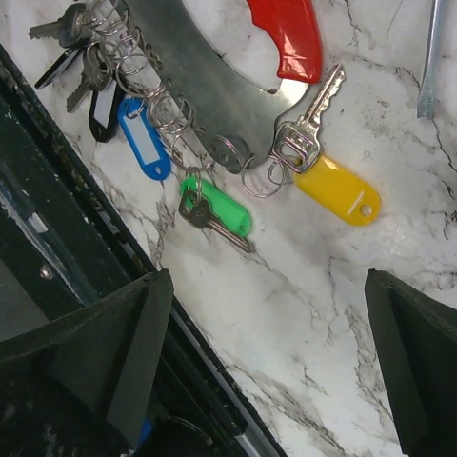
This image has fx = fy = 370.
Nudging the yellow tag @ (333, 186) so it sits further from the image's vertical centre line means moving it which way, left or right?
Right.
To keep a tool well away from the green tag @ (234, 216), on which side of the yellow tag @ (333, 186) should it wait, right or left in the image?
Right.
